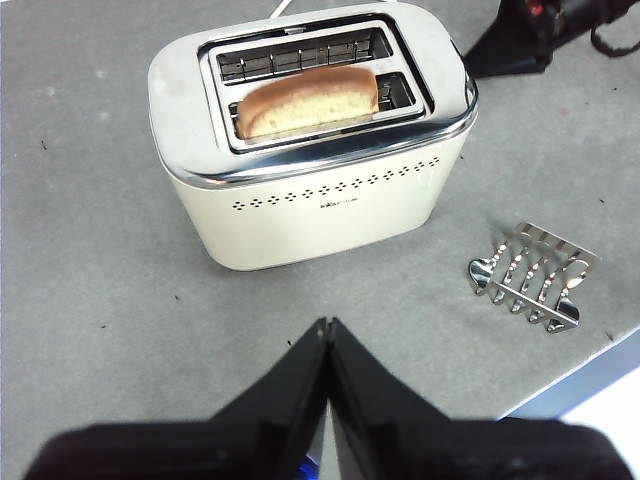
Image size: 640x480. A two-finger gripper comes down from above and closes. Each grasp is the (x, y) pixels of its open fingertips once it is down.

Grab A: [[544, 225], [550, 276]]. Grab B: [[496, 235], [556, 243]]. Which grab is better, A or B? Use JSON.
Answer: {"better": "A", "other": "slips"}

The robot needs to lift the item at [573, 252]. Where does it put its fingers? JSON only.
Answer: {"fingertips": [[509, 227], [588, 278]]}

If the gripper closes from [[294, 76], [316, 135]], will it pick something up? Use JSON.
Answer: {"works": true}

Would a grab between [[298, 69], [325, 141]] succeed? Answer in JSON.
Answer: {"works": true}

